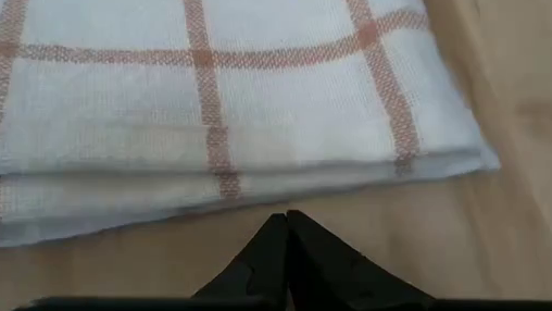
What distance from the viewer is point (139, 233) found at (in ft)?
0.32

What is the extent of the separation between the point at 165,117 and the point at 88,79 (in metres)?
0.03

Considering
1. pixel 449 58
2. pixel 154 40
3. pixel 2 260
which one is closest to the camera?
pixel 2 260

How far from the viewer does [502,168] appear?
124 millimetres

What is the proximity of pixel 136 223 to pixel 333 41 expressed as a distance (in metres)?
0.09

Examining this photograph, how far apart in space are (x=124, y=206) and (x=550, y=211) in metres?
0.14

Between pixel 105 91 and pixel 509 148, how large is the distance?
0.444 ft

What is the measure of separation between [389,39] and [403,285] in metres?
0.09

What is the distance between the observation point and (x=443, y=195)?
116 millimetres

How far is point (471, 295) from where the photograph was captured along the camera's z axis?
10.7cm

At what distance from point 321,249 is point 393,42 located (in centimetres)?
7.7

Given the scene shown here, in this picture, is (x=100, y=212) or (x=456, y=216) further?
(x=456, y=216)

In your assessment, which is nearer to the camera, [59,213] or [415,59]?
[59,213]

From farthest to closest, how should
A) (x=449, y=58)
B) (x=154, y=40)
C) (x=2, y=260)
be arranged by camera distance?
(x=449, y=58)
(x=154, y=40)
(x=2, y=260)

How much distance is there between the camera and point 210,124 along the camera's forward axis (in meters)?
0.10

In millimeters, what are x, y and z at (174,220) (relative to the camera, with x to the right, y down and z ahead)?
(-30, 19, 101)

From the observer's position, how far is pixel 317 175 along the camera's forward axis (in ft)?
0.35

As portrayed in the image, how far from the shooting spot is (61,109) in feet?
0.32

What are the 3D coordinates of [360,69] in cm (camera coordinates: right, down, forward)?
(2.7, -2.8, 11.7)

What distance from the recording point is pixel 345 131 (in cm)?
10.9

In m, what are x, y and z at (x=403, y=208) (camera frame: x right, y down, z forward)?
(0.040, 0.017, 0.112)

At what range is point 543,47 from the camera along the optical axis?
0.477 ft

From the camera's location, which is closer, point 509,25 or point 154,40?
point 154,40
